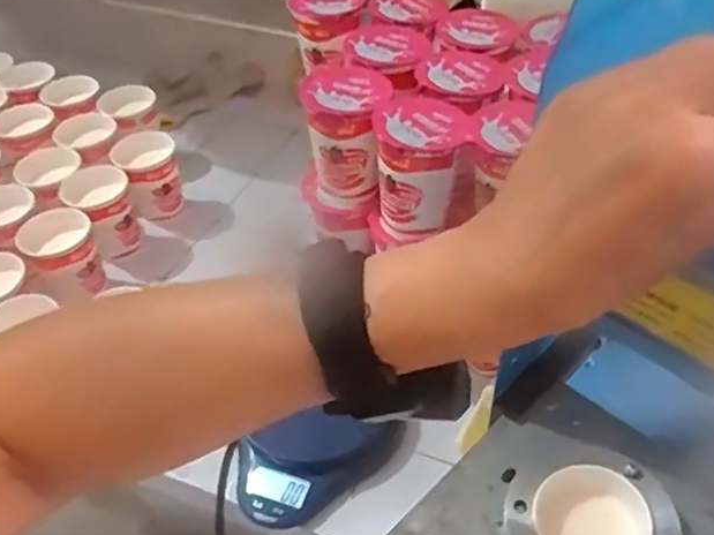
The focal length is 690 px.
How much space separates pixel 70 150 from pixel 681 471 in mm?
694

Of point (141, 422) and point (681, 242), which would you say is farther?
point (141, 422)

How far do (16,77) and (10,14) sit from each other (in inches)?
9.17

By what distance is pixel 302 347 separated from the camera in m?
0.283

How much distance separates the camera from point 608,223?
23.2 centimetres

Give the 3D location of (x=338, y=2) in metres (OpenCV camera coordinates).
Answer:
(-0.013, -0.234, 0.640)

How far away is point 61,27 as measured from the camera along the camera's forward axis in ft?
3.783

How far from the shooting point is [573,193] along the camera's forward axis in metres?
0.239

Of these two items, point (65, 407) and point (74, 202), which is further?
point (74, 202)

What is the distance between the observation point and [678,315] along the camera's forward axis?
33.9 centimetres

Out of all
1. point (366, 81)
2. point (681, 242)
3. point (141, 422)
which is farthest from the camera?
point (366, 81)

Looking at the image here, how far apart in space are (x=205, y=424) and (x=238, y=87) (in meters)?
0.810

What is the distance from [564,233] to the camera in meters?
0.242

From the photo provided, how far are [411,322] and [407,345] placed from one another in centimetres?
1.3

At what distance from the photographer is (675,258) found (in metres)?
0.250

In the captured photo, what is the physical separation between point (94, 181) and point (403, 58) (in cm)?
38.6

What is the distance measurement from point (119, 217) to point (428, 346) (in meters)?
0.572

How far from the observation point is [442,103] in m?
0.520

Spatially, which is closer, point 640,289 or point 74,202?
point 640,289

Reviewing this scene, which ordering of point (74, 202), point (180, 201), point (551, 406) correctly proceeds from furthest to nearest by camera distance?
point (180, 201) → point (74, 202) → point (551, 406)

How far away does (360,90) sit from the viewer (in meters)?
0.534

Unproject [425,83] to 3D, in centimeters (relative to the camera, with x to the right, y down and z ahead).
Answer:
(5.5, -13.9, 54.1)

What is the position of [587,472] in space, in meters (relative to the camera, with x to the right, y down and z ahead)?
(0.143, 0.126, 0.410)
